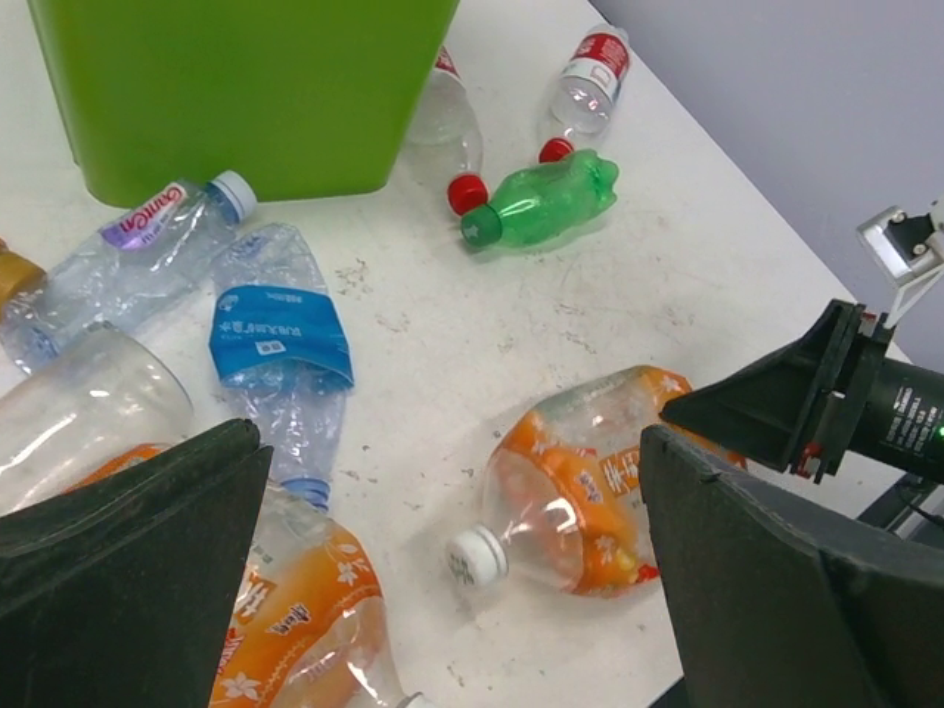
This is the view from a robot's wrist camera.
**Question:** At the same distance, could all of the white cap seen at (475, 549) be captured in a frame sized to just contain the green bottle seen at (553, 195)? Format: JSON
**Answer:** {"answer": "yes"}

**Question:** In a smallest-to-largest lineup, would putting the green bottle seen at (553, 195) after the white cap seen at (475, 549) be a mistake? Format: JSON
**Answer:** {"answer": "no"}

